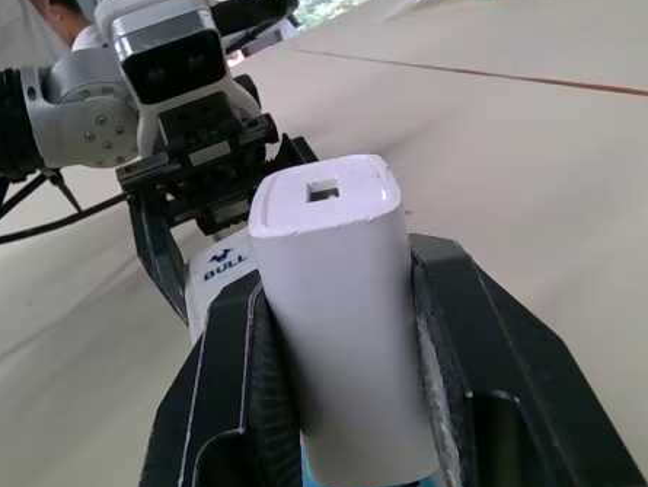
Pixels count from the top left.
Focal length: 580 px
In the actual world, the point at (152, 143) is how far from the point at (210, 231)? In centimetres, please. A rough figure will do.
Straight line: 5 cm.
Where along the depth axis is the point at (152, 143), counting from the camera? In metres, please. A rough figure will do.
That's 0.26 m.
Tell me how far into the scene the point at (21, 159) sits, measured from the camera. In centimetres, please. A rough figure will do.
Approximately 30 cm.
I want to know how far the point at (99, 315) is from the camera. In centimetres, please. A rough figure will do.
Estimated at 32 cm.
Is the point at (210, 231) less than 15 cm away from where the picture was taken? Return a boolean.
False
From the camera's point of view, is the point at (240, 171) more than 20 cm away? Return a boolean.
True
